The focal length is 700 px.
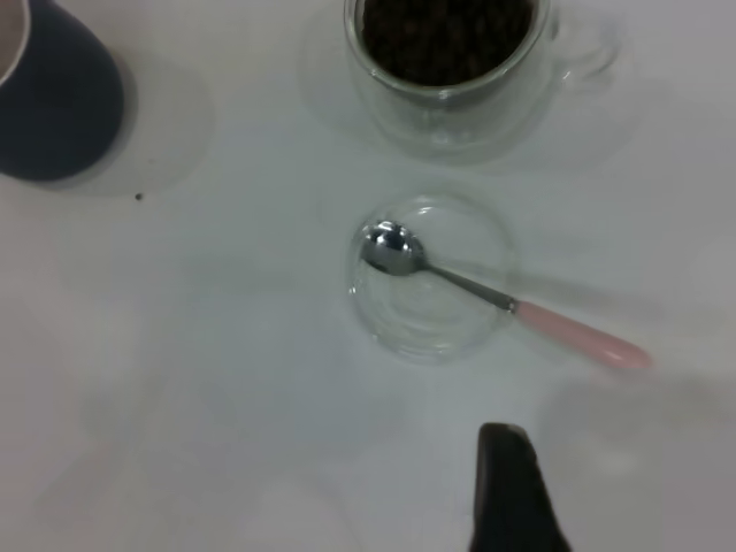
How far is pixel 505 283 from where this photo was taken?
35.4 centimetres

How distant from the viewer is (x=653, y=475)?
1.057 ft

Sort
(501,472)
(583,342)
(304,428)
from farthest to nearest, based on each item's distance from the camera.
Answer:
(304,428), (583,342), (501,472)

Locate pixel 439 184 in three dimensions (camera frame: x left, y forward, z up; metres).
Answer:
(-0.041, 0.371, 0.052)

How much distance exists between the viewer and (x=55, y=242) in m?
0.402

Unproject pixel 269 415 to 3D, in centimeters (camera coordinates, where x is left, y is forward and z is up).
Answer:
(4.8, 36.2, -6.9)

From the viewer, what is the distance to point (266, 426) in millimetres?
362

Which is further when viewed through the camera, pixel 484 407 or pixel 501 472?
pixel 484 407

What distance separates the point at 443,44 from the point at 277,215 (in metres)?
0.125

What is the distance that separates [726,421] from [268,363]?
0.723ft

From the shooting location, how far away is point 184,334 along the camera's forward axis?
379 millimetres

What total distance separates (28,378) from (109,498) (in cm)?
8.2

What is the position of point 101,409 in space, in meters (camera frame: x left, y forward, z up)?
(0.140, 0.380, -0.069)

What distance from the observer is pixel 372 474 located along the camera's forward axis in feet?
1.138

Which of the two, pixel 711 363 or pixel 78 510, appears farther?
pixel 78 510

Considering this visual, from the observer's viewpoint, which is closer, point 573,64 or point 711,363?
point 711,363

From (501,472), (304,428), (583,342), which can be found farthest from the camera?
(304,428)

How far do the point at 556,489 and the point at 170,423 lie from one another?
197mm

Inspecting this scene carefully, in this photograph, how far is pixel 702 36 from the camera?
36.1 cm

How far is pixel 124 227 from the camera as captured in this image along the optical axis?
39.7 centimetres

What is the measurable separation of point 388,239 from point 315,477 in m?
0.127

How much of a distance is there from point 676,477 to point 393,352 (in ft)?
0.465

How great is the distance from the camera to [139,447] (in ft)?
1.221
